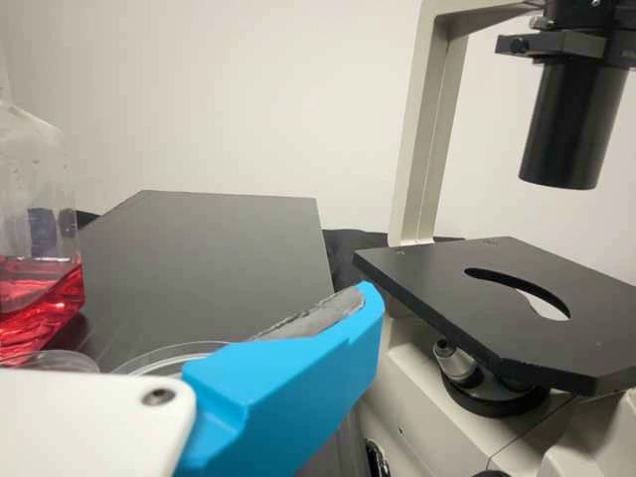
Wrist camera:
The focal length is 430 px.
Which has the lower depth value, the surface at column 193, row 254 or the surface at column 124, row 355?
The surface at column 124, row 355
Next: the surface at column 554, row 436 or the surface at column 335, row 114, which is closer to the camera?
The surface at column 554, row 436
Could you estimate how far the surface at column 279, row 18 is from the camera?
772 millimeters
Which sits in front relative to the camera, the surface at column 597, row 84 or the surface at column 137, row 134?
The surface at column 597, row 84
What's the spatial distance between the surface at column 124, row 355 and the surface at column 137, row 134?
669 millimeters
Now find how far the surface at column 597, row 84 is from the surface at column 193, row 254.
324 millimeters
